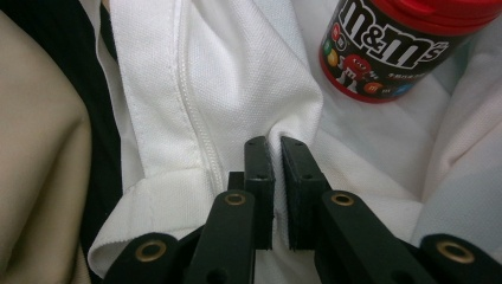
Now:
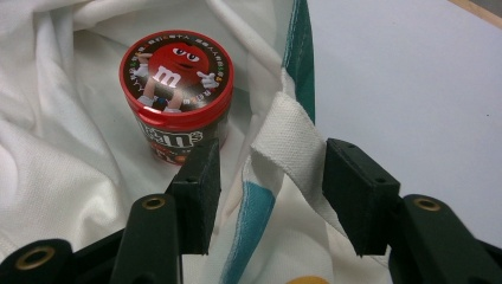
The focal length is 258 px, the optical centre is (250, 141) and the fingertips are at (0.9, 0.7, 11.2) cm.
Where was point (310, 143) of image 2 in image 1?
out of view
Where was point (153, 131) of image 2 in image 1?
[380, 32]
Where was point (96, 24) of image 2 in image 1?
out of view
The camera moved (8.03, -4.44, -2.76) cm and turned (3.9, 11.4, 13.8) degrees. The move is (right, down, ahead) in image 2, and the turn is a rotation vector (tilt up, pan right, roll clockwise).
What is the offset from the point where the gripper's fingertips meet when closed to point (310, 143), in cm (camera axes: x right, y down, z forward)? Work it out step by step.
Same point in image 1: out of view, so can't triangulate
Depth by eye ≈ 9.9 cm
Right of the camera = (x - centre x) * depth / focal length = (310 - 250) * 9.9 / 258 = 2.3 cm
Down from the camera = (y - centre y) * depth / focal length = (143 - 141) * 9.9 / 258 = 0.1 cm
Offset = (right, down, depth) - fingertips = (2.3, 0.1, 9.9) - (0.9, 0.7, 11.2) = (1.4, -0.6, -1.3) cm
Between the fingers? yes
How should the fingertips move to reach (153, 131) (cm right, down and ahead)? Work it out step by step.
Same point in image 1: (380, 32)
Lens distortion: small
With the camera's turn undone = (380, 32) rotated by (-3.9, -11.4, -13.8) degrees = (294, 39)
Parallax in x = 294 - 153 = 141 px
Pixels from centre = 294 - 250 = 44 px
Depth = (focal length * move right - pixels from centre * move ahead) / parallax = (258 * 8.03 - 44 * (-2.76)) / 141 = (2071.74 - (-121.44)) / 141 = 2193.18 / 141 = 15.6 cm
Right of the camera = (x - centre x) * depth / focal length = (153 - 250) * 15.6 / 258 = -5.9 cm
Down from the camera = (y - centre y) * depth / focal length = (131 - 141) * 15.6 / 258 = -0.6 cm
Offset = (right, down, depth) - fingertips = (-5.9, -0.6, 15.6) - (0.9, 0.7, 11.2) = (-6.8, -1.3, 4.4) cm
Between the fingers? no
